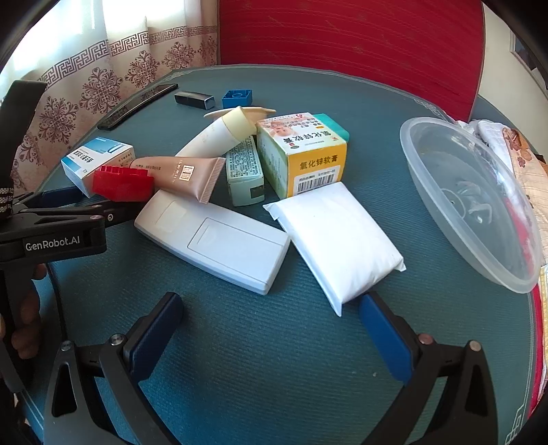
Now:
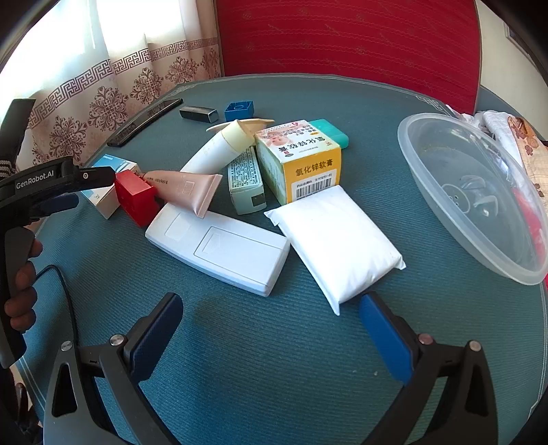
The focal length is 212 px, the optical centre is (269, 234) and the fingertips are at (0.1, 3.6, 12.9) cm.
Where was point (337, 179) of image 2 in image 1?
[340, 176]
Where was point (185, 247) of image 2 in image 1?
[178, 239]
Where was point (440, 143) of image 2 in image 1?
[437, 148]
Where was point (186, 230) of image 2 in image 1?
[179, 220]
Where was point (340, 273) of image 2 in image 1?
[343, 273]
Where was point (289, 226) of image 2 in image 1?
[290, 221]
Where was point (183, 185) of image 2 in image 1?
[180, 170]
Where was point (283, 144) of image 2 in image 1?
[287, 136]
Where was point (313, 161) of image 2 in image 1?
[318, 155]
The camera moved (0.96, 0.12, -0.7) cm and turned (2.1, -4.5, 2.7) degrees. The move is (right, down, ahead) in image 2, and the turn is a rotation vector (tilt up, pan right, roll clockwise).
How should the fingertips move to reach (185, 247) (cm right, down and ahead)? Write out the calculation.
In image 1: (178, 239)
Lens distortion: small
Without the rotation = (178, 239) rotated by (-2.1, 4.5, -2.7) degrees = (197, 250)
Parallax in x = 197 - 185 = 12 px
Pixels from centre = 197 - 269 = -72 px
Depth = (focal length · move right - pixels from centre · move ahead) / parallax = (212 · 0.96 - (-72) · (-0.7)) / 12 = (203.52 - 50.4) / 12 = 153.12 / 12 = 12.8 cm
Right of the camera ≈ -5.4 cm
Down from the camera ≈ 0.9 cm
Offset = (right, down, depth) - fingertips = (-5.4, 0.9, 12.8) - (0.1, 3.6, 12.9) = (-5.5, -2.7, -0.1) cm
Between the fingers? no
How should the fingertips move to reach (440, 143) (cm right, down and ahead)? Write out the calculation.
In image 1: (437, 148)
Lens distortion: significant, but it mostly cancels in the depth
Without the rotation = (437, 148) rotated by (-2.1, 4.5, -2.7) degrees = (459, 143)
Parallax in x = 459 - 440 = 19 px
Pixels from centre = 459 - 269 = 190 px
Depth = (focal length · move right - pixels from centre · move ahead) / parallax = (212 · 0.96 - 190 · (-0.7)) / 19 = (203.52 - (-133)) / 19 = 336.52 / 19 = 17.7 cm
Right of the camera ≈ 21.0 cm
Down from the camera ≈ -11.1 cm
Offset = (right, down, depth) - fingertips = (21.0, -11.1, 17.7) - (0.1, 3.6, 12.9) = (20.9, -14.7, 4.8) cm
Between the fingers? no
